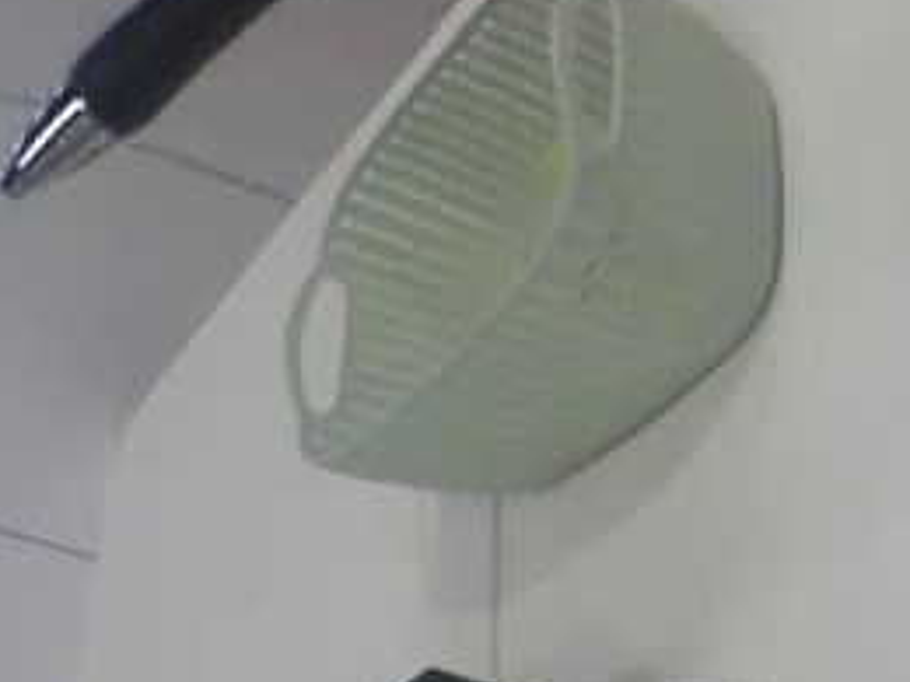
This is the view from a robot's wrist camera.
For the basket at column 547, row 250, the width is 20.7 centimeters.
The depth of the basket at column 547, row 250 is 54.5 centimeters.
